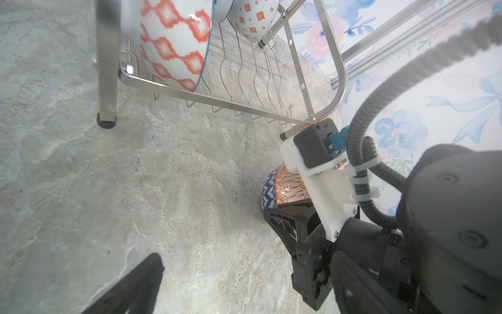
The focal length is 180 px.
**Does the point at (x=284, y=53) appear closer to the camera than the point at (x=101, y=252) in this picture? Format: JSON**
{"answer": false}

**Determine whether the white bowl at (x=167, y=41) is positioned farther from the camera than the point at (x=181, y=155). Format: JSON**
{"answer": false}

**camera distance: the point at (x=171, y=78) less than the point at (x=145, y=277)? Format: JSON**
{"answer": false}

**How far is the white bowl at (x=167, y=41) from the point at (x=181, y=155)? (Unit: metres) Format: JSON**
{"answer_m": 0.129}

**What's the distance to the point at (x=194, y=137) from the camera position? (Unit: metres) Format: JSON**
{"answer_m": 0.247}

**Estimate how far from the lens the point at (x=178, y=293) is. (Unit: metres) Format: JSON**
{"answer_m": 0.185}

